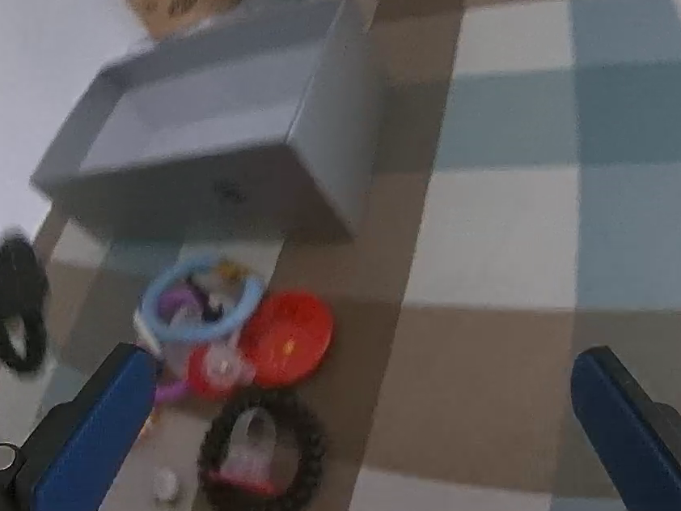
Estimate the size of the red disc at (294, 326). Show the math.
Physical span ≈ 4.1 cm
Opposite edges: (255, 382), (316, 297)
Span in the image = sqrt((316 - 255)^2 + (382 - 297)^2) = 105 px
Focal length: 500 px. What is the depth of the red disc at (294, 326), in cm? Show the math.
Depth = focal length * physical span / span in the image = 500 * 4.1 / 105 = 19.5 cm
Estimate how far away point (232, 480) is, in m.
0.147
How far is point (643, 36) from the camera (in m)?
0.213
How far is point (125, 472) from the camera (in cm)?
17.7
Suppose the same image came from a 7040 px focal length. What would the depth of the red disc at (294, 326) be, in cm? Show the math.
Depth = focal length * physical span / span in the image = 7040 * 4.1 / 105 = 274.9 cm
